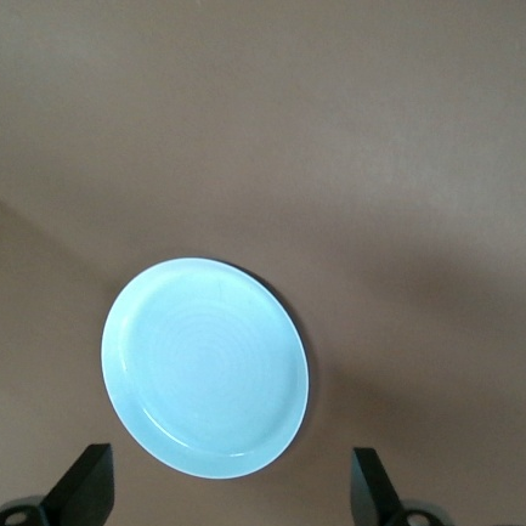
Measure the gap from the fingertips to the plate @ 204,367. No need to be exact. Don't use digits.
two hundred thirty-three millimetres
